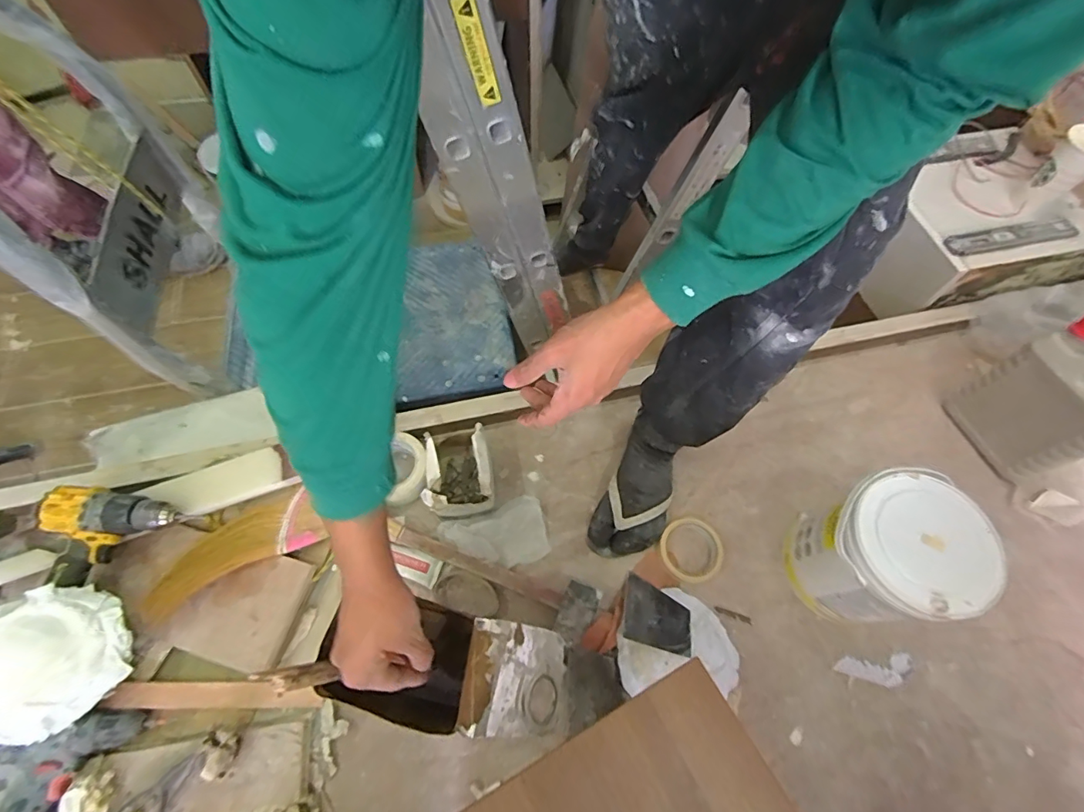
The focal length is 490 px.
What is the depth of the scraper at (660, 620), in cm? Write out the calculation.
Endpoints: (628, 574), (688, 657)
True span: about 14.8 cm
Span in the image = sqrt((688 - 628)^2 + (657 - 574)^2) = 102 px
Depth = focal length * true span / span in the image = 490 * 14.8 / 102 = 71.1 cm
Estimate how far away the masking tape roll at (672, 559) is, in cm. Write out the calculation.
Endpoints: (692, 516), (692, 584)
True span: about 10.5 cm
Span in the image = 584 - 516 = 68 px
Depth = focal length * true span / span in the image = 490 * 10.5 / 68 = 75.7 cm
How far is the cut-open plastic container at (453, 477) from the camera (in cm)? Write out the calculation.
Endpoints: (457, 432), (457, 519)
True span: about 13.8 cm
Span in the image = 519 - 432 = 87 px
Depth = focal length * true span / span in the image = 490 * 13.8 / 87 = 77.7 cm
